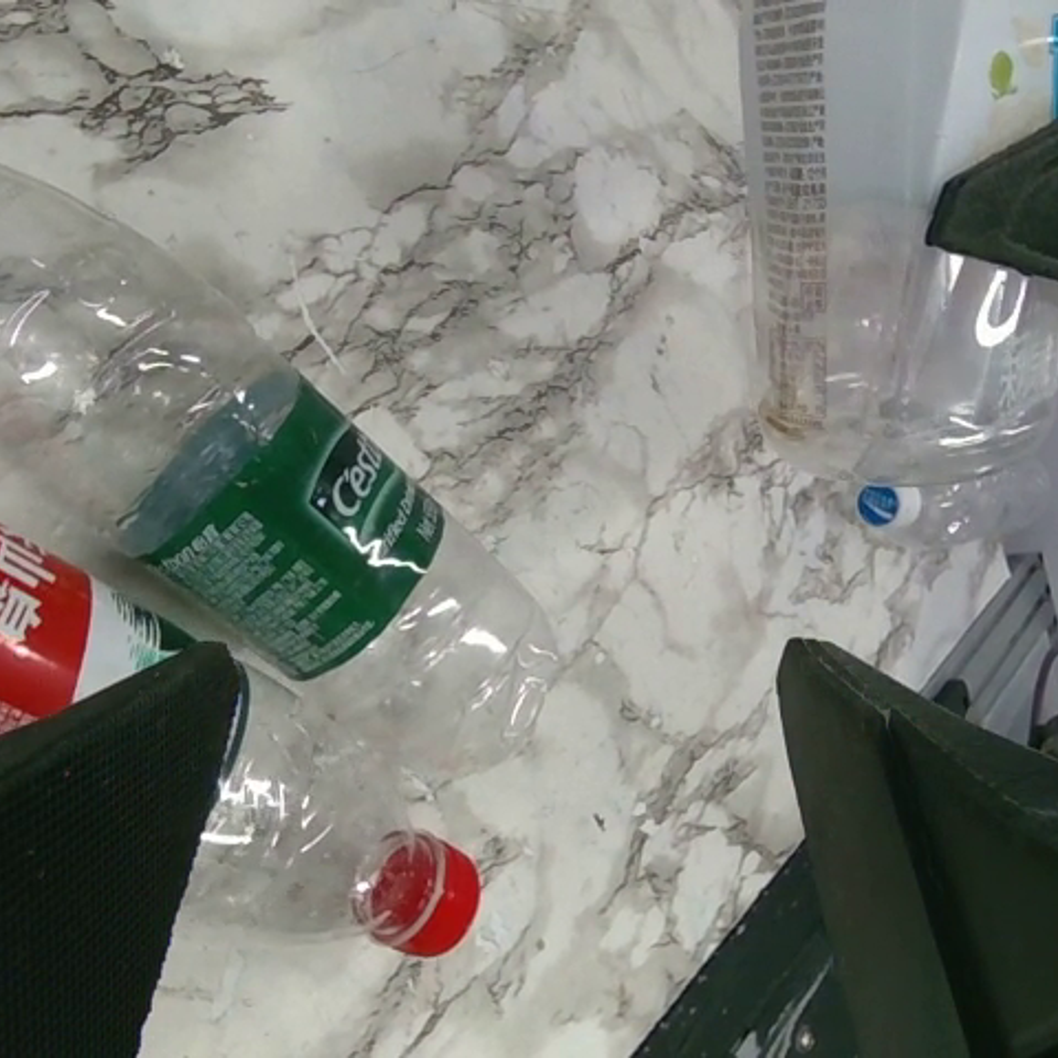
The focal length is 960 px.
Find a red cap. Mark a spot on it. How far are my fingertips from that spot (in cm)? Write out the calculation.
Where the fingertips would meet: at (503, 660), depth ≈ 14.9 cm
Red cap: at (428, 887), depth ≈ 26.2 cm
Forward = object depth - fingertip depth = 26.2 - 14.9 = 11.3 cm
Right of the fingertips ≈ -2.6 cm
Down from the fingertips ≈ 7.7 cm
Total distance = √(forward² + right² + down²) = √(11.3² + (-2.6)² + 7.7²) = 13.9 cm
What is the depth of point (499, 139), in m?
0.380
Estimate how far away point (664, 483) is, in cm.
43.8
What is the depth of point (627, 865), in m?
0.393
